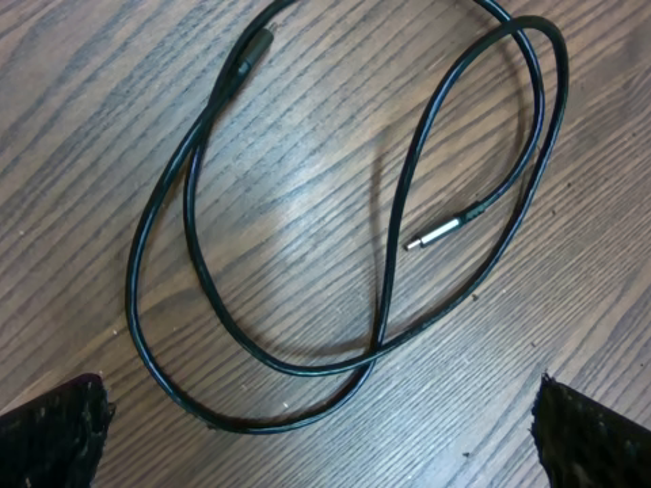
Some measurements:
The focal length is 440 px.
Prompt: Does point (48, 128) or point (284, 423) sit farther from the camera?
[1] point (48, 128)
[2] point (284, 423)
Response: 2

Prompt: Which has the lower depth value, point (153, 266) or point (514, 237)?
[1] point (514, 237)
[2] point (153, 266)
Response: 2

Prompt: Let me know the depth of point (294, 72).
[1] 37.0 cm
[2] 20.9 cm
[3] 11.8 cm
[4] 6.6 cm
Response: 2

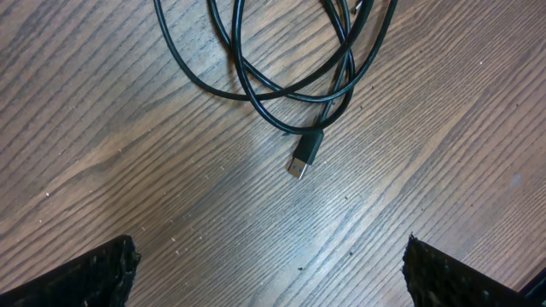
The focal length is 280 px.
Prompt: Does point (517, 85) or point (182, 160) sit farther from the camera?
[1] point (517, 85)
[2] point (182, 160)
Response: 1

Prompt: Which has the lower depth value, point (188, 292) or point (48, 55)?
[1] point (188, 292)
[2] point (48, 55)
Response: 2

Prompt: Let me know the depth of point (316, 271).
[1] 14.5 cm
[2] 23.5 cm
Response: 2

